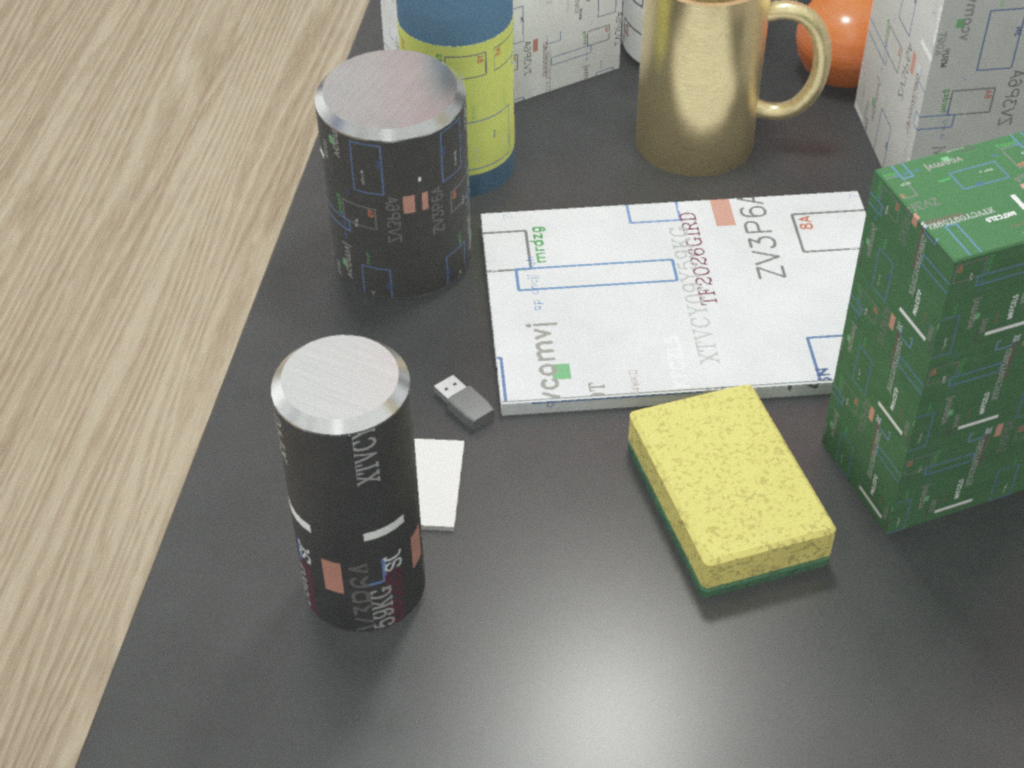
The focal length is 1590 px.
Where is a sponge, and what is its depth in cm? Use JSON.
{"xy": [729, 490], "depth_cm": 70.8}
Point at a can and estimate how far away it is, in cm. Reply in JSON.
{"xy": [396, 172], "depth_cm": 77.0}
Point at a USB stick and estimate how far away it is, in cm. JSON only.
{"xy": [465, 402], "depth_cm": 77.1}
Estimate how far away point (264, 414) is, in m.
0.78
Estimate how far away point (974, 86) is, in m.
0.83
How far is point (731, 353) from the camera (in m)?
0.79
